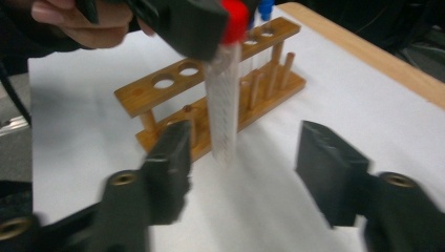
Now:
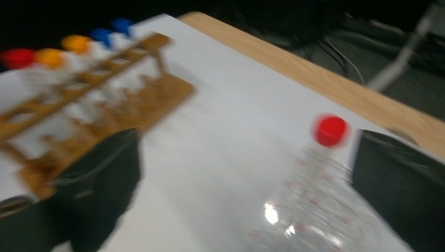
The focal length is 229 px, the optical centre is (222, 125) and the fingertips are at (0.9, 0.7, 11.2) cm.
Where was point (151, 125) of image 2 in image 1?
[263, 114]
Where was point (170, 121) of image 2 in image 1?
[280, 113]
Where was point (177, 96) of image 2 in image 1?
[289, 88]
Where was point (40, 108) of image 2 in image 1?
[179, 78]
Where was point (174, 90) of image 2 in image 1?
[286, 82]
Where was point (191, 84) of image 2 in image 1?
[302, 78]
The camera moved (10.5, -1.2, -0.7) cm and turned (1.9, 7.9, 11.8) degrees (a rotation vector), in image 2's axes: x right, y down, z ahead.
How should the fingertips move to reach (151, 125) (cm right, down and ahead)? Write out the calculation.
Match in image 1: (263, 114)
Lens distortion: small
With the camera's turn undone = (263, 114) rotated by (-1.9, -7.9, -11.8) degrees = (229, 117)
Shift in x = 229 - 151 = 78 px
Pixels from centre = 229 - 222 = 7 px
Depth = (focal length × move right - pixels from centre × move ahead) / shift = (229 × 10.5 - 7 × (-0.7)) / 78 = (2404.5 - (-4.9)) / 78 = 2409.4 / 78 = 30.9 cm
Right of the camera = (x - centre x) × depth / focal length = (151 - 222) × 30.9 / 229 = -9.6 cm
Down from the camera = (y - centre y) × depth / focal length = (125 - 125) × 30.9 / 229 = 0.0 cm
From the fingertips = (right, down, depth) - fingertips = (-9.6, 0.0, 30.9) - (0.9, 0.7, 11.2) = (-10.5, -0.7, 19.7) cm
If I closed now, would that point be between the fingertips? no
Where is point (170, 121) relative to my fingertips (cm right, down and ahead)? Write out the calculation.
Match in image 1: (280, 113)
Lens distortion: small
With the camera's turn undone = (280, 113) rotated by (-1.9, -7.9, -11.8) degrees = (245, 113)
Shift in x = 245 - 170 = 75 px
Pixels from centre = 245 - 222 = 23 px
Depth = (focal length × move right - pixels from centre × move ahead) / shift = (229 × 10.5 - 23 × (-0.7)) / 75 = (2404.5 - (-16.1)) / 75 = 2420.6 / 75 = 32.3 cm
Right of the camera = (x - centre x) × depth / focal length = (170 - 222) × 32.3 / 229 = -7.3 cm
Down from the camera = (y - centre y) × depth / focal length = (121 - 125) × 32.3 / 229 = -0.6 cm
From the fingertips = (right, down, depth) - fingertips = (-7.3, -0.6, 32.3) - (0.9, 0.7, 11.2) = (-8.2, -1.3, 21.1) cm
If I closed now, would that point be between the fingertips? no
